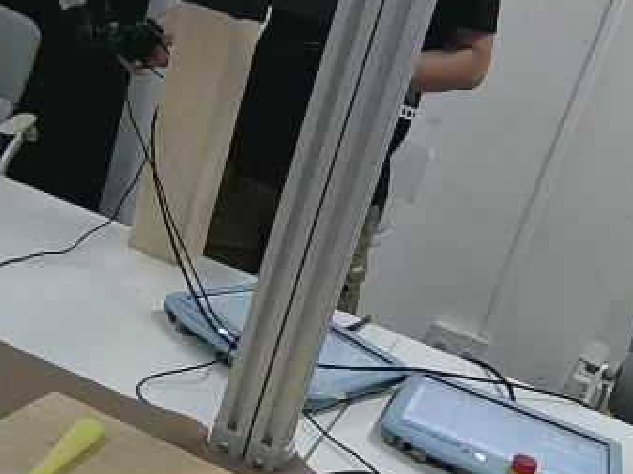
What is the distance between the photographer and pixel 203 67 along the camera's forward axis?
135.4cm

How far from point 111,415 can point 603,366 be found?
1.590 metres

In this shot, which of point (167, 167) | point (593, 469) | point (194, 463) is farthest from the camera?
point (167, 167)

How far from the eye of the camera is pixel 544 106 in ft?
8.132

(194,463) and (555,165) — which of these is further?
(555,165)

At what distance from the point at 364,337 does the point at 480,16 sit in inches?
27.02

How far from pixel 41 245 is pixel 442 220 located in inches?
59.26

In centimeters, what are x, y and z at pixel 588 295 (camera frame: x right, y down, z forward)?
(78.4, 16.9, 254.4)

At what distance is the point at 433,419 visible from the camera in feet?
3.574

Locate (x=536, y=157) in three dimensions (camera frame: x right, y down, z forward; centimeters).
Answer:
(61.8, -22.1, 251.1)

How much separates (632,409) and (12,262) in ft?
4.812

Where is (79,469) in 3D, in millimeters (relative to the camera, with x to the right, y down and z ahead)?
(-171, 167, 626)

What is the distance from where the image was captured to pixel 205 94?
4.467 feet

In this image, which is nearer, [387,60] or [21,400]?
[387,60]

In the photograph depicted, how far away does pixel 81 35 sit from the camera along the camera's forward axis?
148.9cm

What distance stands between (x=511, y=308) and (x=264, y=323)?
2.028 meters

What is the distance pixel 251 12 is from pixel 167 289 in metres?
0.427

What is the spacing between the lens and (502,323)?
8.637ft

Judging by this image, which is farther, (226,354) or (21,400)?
(226,354)

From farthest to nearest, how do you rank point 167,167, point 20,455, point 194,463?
point 167,167 → point 194,463 → point 20,455

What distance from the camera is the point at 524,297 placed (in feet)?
8.525

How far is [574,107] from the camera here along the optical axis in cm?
244.4

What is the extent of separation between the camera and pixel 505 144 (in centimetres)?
253.0
